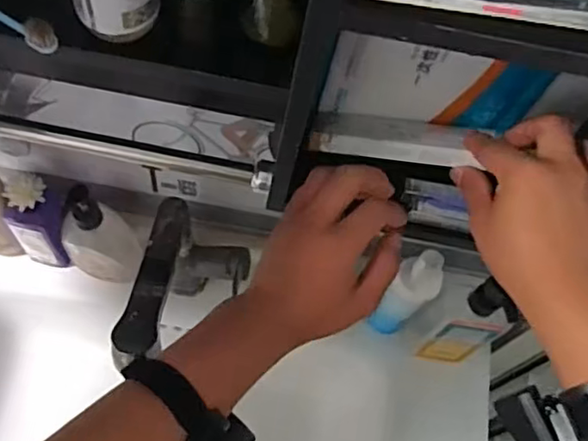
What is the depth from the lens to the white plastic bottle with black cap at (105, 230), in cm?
70.3
